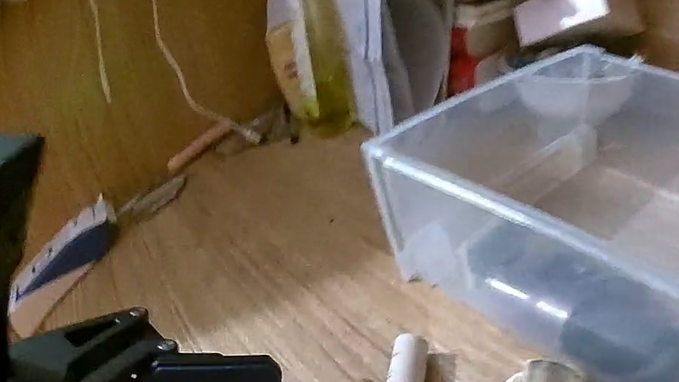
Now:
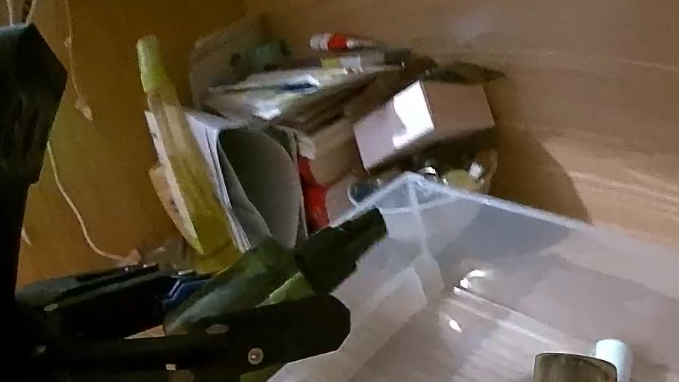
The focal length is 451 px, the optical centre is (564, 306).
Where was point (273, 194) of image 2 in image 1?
[418, 60]
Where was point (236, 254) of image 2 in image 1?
[351, 121]
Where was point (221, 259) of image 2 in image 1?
[332, 125]
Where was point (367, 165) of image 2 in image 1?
[524, 43]
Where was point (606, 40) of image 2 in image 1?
out of view
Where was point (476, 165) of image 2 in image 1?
[636, 57]
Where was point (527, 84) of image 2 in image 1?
out of view
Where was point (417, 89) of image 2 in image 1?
out of view
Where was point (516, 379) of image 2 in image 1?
out of view
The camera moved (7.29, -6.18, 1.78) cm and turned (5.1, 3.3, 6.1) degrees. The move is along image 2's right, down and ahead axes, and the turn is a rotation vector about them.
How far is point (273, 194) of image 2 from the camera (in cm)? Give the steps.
In image 1: (418, 60)
Lens distortion: too large to triangulate
Depth by eye ≈ 27.2 cm
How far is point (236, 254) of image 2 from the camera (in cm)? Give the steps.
In image 1: (351, 121)
Lens distortion: too large to triangulate
Depth by eye ≈ 32.8 cm
